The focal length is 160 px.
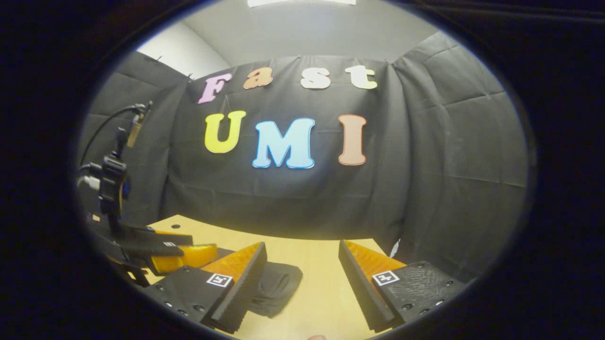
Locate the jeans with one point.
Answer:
(276,288)

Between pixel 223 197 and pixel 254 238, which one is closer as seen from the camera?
pixel 254 238

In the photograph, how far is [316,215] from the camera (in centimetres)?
81.6

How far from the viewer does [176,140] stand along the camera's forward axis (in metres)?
0.95

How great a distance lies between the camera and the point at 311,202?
814 millimetres

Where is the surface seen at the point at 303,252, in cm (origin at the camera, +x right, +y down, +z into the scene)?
(0.1, 37.5, 56.3)

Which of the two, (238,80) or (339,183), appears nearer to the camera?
(339,183)

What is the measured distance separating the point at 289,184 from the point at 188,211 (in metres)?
0.89

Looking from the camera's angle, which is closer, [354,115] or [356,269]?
[356,269]

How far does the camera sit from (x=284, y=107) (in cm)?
86.0

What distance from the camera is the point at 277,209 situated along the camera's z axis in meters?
0.82

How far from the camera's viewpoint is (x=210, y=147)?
0.90 meters

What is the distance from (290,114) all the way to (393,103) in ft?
2.23

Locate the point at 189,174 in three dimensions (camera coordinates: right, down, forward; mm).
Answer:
(-872, 6, 916)

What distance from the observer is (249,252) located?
0.12 m

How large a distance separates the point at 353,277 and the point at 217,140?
1088 mm

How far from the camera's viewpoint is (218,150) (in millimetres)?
890

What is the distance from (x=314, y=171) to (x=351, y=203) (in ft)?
0.97

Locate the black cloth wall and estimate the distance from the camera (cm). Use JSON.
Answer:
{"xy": [425, 165], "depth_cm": 60.1}
